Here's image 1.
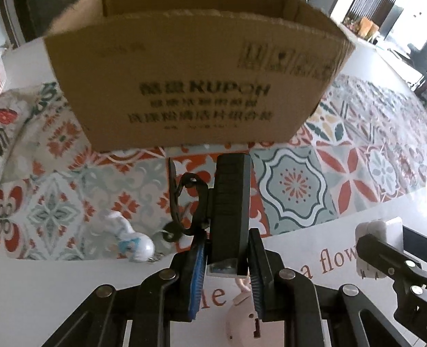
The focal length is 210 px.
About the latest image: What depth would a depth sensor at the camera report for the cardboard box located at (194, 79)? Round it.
Roughly 0.14 m
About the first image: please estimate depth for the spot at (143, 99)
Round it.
Roughly 0.15 m
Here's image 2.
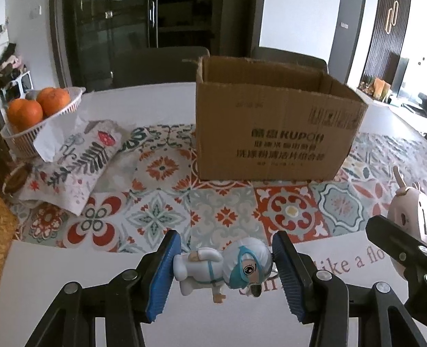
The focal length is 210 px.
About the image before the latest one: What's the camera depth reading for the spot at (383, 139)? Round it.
Roughly 0.29 m
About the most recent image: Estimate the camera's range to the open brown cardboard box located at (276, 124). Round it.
Roughly 0.25 m
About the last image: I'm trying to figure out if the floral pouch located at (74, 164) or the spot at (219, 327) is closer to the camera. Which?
The spot at (219, 327)
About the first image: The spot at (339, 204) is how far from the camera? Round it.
Roughly 0.22 m
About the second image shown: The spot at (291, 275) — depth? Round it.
Roughly 0.08 m
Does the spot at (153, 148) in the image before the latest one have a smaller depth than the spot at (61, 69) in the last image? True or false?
True
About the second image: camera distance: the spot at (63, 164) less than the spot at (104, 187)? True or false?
True
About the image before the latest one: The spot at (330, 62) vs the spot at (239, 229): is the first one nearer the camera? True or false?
False
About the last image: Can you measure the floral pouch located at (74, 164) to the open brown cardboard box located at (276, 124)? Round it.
Roughly 0.28 m
